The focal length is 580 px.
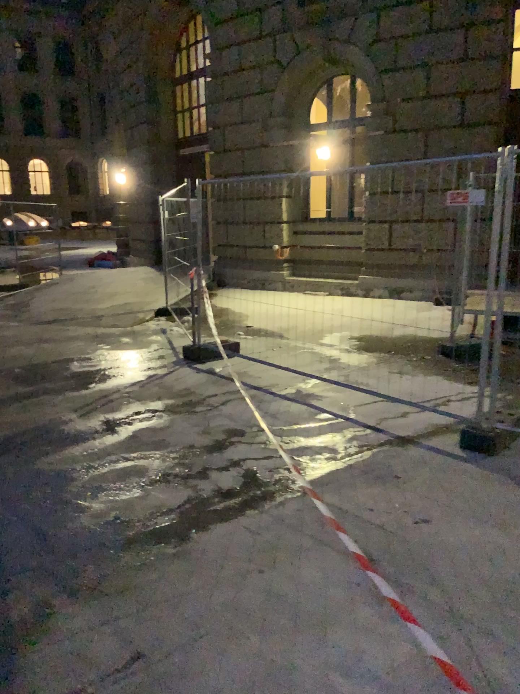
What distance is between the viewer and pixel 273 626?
2.19 meters

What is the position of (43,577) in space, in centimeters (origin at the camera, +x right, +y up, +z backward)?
(-93, -103, -249)

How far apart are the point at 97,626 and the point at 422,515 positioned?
1696 mm

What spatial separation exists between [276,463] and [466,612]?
160 centimetres

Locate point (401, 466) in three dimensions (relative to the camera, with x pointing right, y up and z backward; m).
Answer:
(0.89, -0.80, -3.62)

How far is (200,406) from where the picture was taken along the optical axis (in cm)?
470

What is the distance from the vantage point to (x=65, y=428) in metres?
4.28

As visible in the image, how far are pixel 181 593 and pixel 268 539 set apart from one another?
1.84 feet

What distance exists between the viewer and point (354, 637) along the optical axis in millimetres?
2137

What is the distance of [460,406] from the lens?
4.16 m

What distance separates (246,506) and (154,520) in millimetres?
498

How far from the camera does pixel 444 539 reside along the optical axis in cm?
279

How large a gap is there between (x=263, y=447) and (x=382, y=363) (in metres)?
1.37

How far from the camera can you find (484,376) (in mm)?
3881

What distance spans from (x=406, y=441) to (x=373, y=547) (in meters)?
1.38

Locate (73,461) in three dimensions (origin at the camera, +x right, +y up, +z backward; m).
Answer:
(-1.20, -0.78, -3.71)

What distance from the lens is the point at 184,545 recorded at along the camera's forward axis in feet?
9.03

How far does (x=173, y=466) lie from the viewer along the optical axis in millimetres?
3641
